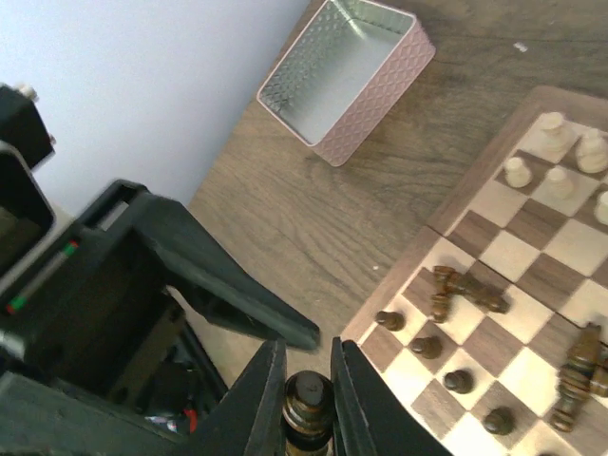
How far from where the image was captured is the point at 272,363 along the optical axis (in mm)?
77

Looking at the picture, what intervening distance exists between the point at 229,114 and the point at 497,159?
505 mm

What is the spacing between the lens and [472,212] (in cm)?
29.5

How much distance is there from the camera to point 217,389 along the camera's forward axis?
436 millimetres

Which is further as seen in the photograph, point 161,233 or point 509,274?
point 509,274

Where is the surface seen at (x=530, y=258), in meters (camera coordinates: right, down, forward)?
(0.160, 0.022, 0.258)

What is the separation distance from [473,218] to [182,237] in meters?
0.238

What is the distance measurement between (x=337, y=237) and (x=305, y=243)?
0.150 ft

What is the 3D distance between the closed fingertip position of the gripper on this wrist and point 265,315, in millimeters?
39

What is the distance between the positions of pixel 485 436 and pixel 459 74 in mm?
326

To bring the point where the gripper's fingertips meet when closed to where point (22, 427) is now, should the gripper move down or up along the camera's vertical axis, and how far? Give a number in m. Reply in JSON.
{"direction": "down", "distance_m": 0.021}

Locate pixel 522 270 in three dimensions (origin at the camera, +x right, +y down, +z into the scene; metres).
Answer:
(0.155, 0.030, 0.258)

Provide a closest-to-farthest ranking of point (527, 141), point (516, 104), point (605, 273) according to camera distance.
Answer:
point (605, 273) → point (527, 141) → point (516, 104)

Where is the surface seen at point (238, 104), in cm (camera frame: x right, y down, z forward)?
(-11.7, -22.7, 68.4)

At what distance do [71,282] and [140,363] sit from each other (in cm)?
5.3

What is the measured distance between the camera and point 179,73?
603mm

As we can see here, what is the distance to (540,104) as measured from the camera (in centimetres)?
29.0

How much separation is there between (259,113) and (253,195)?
148 mm

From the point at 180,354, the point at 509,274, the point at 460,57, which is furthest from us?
the point at 180,354

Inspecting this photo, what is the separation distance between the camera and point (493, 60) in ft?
1.169

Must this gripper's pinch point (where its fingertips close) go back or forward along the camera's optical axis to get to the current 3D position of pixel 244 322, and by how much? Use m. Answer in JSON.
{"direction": "forward", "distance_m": 0.060}

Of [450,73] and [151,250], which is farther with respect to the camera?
[450,73]

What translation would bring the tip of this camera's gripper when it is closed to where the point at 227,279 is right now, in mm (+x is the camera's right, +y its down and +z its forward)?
(-28, -16, 37)

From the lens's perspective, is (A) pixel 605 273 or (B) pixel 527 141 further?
(B) pixel 527 141

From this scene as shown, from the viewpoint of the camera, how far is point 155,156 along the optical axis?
63.5 cm

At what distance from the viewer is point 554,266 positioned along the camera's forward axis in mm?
247

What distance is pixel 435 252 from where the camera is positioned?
303 mm
